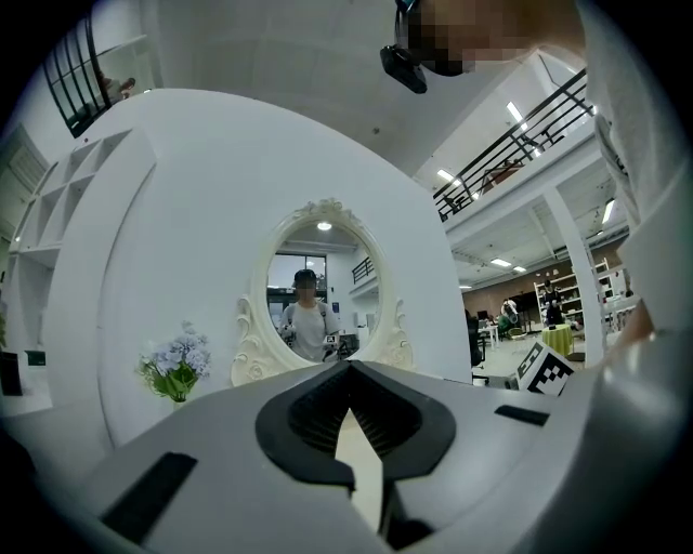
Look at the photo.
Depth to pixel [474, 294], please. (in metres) approx. 6.597 m
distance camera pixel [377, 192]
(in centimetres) approx. 88.9 cm
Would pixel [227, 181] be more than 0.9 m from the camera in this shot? no
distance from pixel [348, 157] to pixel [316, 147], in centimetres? approx. 20.7 cm
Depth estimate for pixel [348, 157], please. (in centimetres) approx. 89.9 cm
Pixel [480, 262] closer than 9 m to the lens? yes
